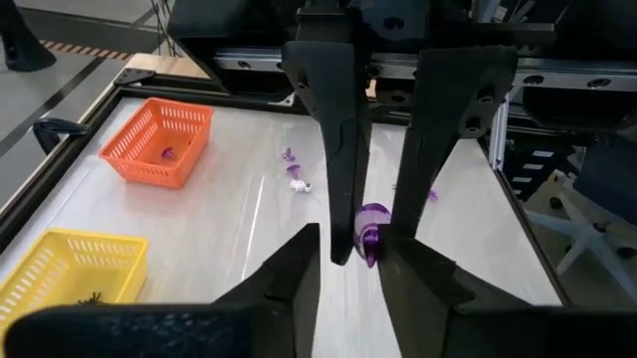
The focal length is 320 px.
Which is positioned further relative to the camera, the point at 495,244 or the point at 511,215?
the point at 511,215

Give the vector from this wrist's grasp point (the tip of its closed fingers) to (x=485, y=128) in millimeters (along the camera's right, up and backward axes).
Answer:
(56, 41, -20)

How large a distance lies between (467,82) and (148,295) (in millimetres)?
401

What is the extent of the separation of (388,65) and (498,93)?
4.1cm

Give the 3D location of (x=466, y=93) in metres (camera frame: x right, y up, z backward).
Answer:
(0.046, 0.028, -0.102)

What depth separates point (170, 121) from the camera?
0.558 metres

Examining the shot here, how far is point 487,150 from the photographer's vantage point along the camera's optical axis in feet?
2.143

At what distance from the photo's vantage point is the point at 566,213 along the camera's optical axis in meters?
1.676

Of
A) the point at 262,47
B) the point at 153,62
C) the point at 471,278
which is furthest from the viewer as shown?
the point at 153,62

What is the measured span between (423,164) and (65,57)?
3.089 metres

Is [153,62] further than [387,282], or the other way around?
[153,62]

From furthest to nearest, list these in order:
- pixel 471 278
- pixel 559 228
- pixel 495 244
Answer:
pixel 559 228 → pixel 495 244 → pixel 471 278

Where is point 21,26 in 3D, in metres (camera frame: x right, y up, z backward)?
(-1.910, 0.996, -2.040)

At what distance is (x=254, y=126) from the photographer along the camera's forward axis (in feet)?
2.003

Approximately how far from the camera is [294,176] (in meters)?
0.532

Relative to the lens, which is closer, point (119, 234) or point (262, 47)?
point (262, 47)

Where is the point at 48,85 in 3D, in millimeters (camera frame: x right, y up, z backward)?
(-1802, 645, -2105)

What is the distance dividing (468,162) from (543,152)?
241 millimetres

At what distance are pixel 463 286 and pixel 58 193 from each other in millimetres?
561

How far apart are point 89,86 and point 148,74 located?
1.971 m

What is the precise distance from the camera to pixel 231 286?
15.41 inches

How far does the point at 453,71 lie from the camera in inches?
3.95

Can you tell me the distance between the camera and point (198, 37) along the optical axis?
12.6 cm

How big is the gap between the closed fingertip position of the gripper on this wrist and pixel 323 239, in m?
0.352

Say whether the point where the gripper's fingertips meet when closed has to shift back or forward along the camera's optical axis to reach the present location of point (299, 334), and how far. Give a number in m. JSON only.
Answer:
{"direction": "back", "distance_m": 0.046}

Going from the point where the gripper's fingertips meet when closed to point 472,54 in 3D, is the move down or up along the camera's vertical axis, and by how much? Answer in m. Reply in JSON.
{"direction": "up", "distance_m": 0.058}

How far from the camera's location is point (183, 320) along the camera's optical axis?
0.115 feet
